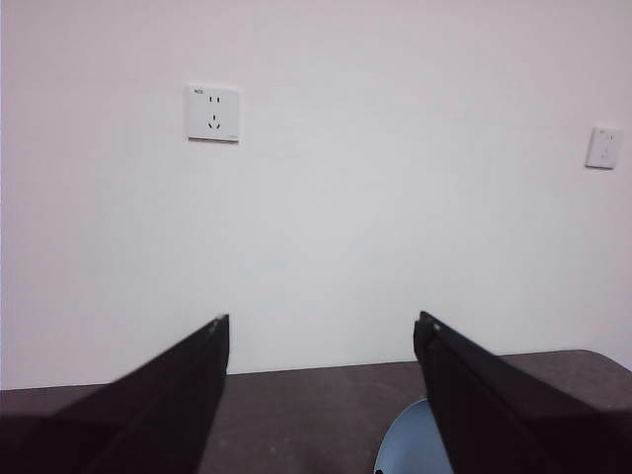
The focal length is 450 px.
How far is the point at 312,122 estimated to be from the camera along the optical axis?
0.806 m

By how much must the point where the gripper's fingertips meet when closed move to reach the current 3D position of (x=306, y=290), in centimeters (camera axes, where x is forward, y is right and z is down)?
(77.1, -3.4, 8.1)

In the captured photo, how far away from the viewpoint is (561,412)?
7.7 cm

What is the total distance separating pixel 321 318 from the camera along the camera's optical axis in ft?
3.058

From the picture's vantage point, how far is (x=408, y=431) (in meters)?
0.623

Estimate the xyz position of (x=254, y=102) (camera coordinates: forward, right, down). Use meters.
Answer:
(0.771, -0.119, -0.233)

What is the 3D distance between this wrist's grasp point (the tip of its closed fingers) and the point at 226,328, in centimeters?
2.8

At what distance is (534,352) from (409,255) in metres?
0.445

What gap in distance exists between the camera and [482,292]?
100.6cm

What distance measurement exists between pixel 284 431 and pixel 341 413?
0.116 meters

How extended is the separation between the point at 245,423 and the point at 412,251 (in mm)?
460

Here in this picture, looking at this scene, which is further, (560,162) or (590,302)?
(590,302)

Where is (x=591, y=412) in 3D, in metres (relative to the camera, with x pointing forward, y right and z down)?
(0.075, 0.045, 0.029)

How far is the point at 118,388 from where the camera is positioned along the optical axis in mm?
89

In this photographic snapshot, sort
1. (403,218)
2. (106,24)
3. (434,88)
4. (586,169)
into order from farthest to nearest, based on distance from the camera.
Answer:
(586,169), (403,218), (434,88), (106,24)

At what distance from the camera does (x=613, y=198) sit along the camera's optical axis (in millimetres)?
1015

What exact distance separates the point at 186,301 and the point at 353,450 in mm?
398

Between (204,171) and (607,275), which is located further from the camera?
(607,275)

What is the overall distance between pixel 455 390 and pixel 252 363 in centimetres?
86.9

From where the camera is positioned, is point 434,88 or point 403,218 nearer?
point 434,88

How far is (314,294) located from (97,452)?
846 mm

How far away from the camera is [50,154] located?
719 mm

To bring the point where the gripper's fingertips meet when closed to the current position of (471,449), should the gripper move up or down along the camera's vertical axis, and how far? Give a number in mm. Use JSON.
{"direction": "down", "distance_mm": 19}

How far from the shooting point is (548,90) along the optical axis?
2.954 ft

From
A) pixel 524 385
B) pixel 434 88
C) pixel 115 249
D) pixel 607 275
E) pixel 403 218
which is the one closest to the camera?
pixel 524 385

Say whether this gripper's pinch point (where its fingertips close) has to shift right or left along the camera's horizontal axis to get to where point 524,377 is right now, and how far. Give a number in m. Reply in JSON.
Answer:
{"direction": "right", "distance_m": 0.041}

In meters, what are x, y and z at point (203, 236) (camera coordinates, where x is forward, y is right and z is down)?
(0.819, -0.218, -0.002)
